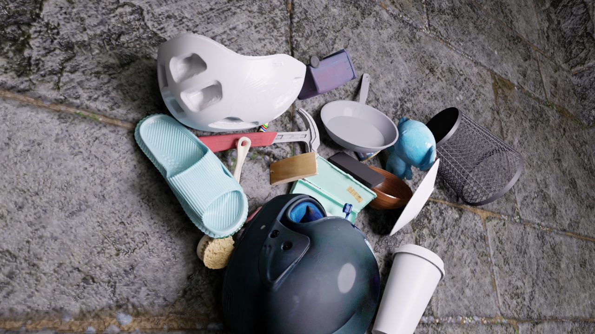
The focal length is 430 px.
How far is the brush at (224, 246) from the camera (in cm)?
80.9
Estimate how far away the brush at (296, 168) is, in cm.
91.7
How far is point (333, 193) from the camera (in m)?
0.95
